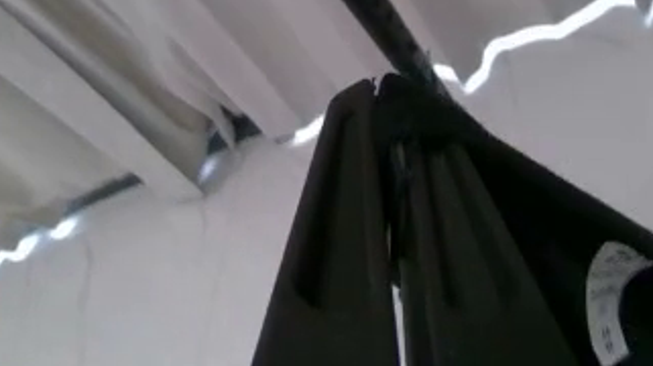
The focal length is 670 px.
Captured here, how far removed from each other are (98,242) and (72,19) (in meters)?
0.721

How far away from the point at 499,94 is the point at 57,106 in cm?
107.5

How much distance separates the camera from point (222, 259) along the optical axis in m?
1.645

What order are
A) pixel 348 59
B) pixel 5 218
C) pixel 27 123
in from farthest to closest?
1. pixel 5 218
2. pixel 27 123
3. pixel 348 59

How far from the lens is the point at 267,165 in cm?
175.7

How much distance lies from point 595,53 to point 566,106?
143mm

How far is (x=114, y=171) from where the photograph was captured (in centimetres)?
197.5

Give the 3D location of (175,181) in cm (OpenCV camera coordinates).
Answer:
(-41.1, -0.5, 182.6)

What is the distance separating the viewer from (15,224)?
212.9 cm

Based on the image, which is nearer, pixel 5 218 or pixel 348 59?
pixel 348 59

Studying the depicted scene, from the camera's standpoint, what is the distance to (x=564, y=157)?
128.4 centimetres

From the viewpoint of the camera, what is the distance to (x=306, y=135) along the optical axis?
1.733m

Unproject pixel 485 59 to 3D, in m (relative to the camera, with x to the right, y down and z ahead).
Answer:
(0.377, -0.292, 1.542)

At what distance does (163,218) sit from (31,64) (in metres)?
0.556

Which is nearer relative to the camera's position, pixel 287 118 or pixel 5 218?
pixel 287 118

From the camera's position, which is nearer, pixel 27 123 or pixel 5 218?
pixel 27 123

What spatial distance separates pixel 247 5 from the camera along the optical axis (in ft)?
4.896

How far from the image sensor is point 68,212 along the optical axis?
2.128 meters

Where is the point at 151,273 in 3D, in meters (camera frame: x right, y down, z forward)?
(-0.458, 0.236, 1.770)

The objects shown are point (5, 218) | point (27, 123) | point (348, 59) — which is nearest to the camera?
point (348, 59)

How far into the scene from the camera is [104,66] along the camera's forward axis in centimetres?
162.1

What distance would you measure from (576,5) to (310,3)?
59.6cm

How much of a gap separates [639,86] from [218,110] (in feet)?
3.416
